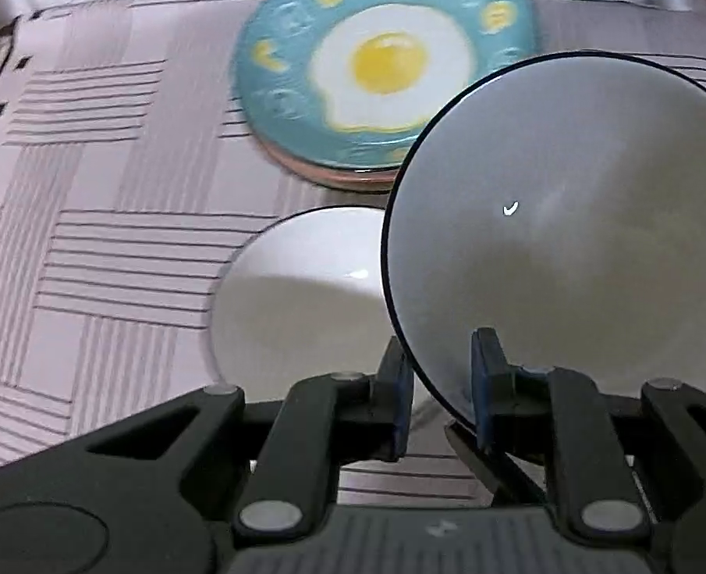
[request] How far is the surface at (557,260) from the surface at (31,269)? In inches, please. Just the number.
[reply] 14.9
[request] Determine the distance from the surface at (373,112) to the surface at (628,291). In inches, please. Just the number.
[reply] 8.8
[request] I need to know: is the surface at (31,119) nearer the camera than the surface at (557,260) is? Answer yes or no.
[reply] No
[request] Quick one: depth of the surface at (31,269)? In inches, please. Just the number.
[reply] 15.5
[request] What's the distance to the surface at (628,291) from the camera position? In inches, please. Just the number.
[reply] 6.8
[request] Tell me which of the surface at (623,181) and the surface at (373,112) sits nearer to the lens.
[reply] surface at (623,181)
